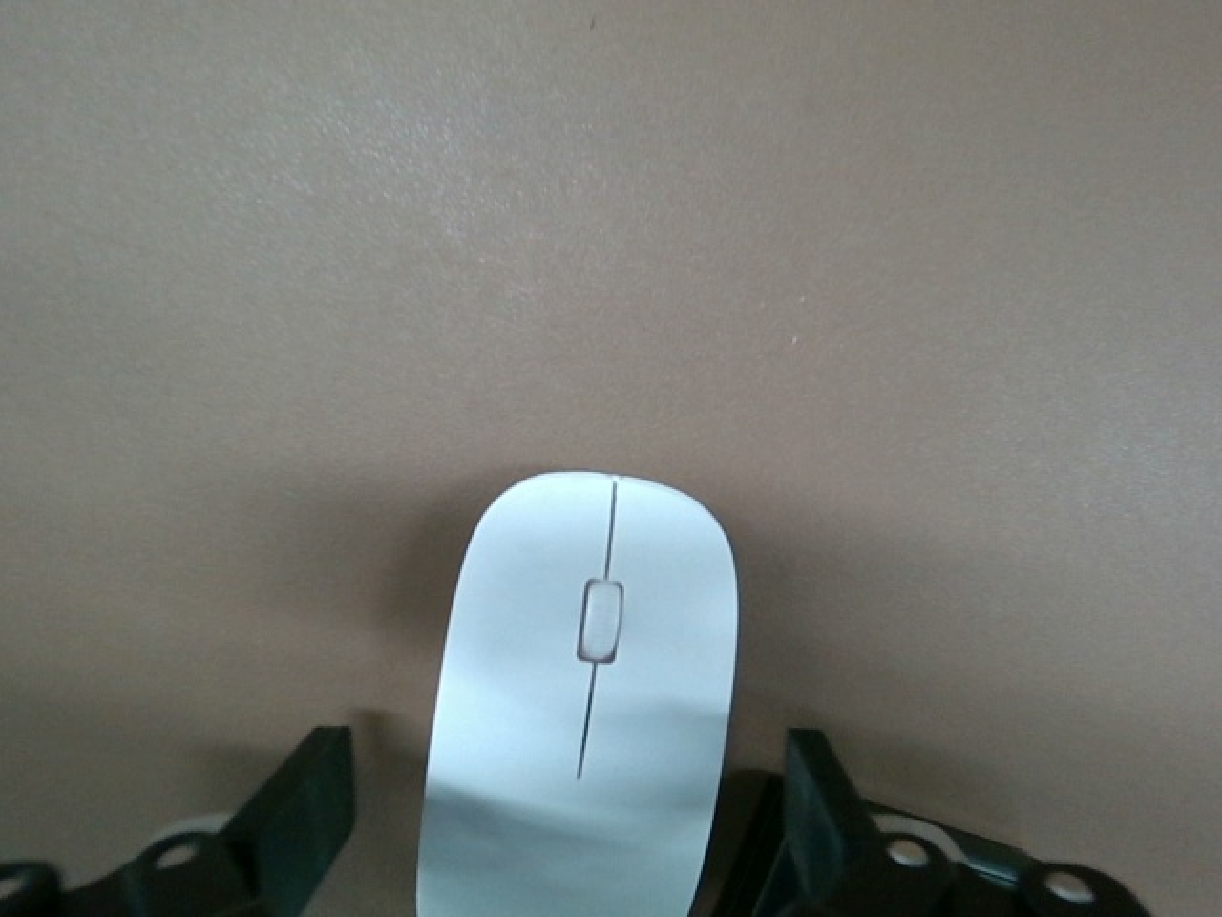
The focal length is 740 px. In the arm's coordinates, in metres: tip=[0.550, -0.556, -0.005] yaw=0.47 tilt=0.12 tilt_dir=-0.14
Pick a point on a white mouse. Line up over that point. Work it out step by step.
White mouse: pixel (581, 707)
Spot straight below the gripper: (570, 746)
Error right in the image ~ 0.002 m
Error up in the image ~ 0.017 m
Image right, in the arm's axes = (cos(yaw), sin(yaw)) = (cos(0.47), sin(0.47)) = (0.892, 0.453)
Image up, in the arm's axes = (-sin(yaw), cos(yaw)) = (-0.453, 0.892)
Move = error right * image right + error up * image up = 0.002 * (0.892, 0.453) + 0.017 * (-0.453, 0.892) = (-0.006, 0.016) m
Target = tip + move = (0.550, -0.556) + (-0.006, 0.016) = (0.544, -0.540) m
Length of the move = sqrt((-0.006)**2 + 0.016**2) = 0.017 m
Lined up before the move (within 0.02 m)? 0.017 < 0.02, so yes
